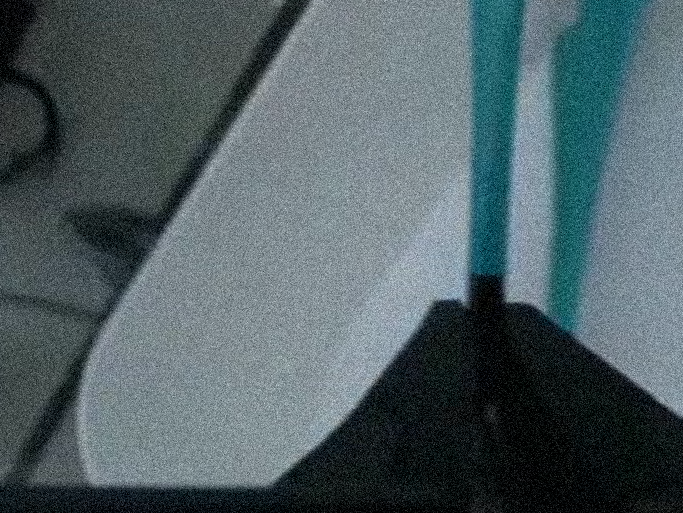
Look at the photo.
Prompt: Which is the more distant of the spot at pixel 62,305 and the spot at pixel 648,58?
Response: spot at pixel 62,305

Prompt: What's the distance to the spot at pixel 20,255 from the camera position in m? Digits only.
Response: 1.82

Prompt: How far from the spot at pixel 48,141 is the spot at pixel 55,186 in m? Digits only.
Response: 0.12

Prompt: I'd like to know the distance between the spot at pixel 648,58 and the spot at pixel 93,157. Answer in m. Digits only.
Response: 1.64

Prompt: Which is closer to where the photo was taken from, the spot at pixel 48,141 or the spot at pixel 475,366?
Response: spot at pixel 475,366

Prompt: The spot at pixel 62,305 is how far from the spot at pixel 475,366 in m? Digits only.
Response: 1.71

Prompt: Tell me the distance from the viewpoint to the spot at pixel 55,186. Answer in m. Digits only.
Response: 1.78

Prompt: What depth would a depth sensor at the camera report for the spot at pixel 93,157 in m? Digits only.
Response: 1.71

